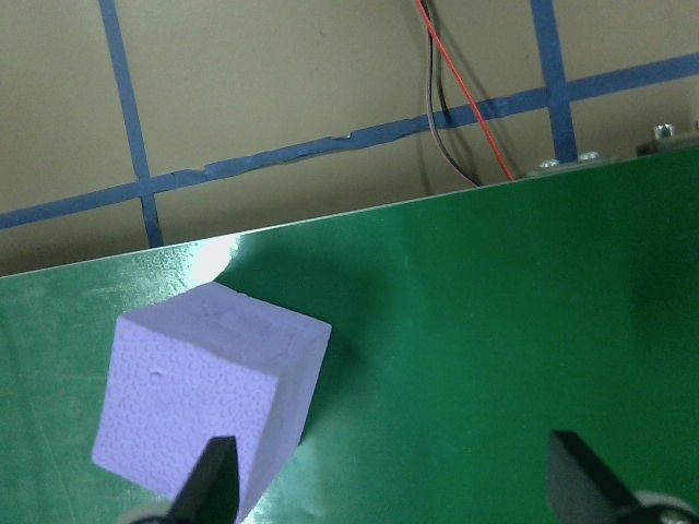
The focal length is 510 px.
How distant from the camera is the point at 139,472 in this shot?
0.625 feet

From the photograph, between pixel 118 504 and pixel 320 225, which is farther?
pixel 118 504

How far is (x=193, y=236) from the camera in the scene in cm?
30.3

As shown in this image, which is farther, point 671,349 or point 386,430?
point 386,430

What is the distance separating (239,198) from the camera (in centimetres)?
29.4

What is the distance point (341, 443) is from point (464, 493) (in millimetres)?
56

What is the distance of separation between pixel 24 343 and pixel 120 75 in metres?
0.163

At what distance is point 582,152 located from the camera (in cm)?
25.1

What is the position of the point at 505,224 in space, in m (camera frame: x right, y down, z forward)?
(0.058, -0.014, 0.195)

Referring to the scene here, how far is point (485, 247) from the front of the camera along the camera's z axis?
19.8 cm

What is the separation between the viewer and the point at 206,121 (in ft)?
0.964

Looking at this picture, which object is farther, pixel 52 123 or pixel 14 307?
pixel 52 123

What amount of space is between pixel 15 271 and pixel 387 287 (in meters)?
0.270

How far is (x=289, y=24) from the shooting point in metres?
0.277

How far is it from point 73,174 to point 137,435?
200mm

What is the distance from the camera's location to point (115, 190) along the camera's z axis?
1.022ft

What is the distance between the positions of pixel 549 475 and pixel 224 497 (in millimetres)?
91

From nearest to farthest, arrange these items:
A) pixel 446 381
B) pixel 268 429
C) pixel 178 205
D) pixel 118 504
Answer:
pixel 268 429 → pixel 446 381 → pixel 118 504 → pixel 178 205

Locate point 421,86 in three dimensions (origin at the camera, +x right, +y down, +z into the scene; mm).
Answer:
(35, -92, 265)

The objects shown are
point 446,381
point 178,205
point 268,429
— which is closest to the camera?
point 268,429

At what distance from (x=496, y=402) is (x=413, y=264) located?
0.065 meters

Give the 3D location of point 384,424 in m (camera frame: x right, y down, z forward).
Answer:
(0.013, 0.070, 0.217)

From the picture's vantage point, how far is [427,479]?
21.6cm
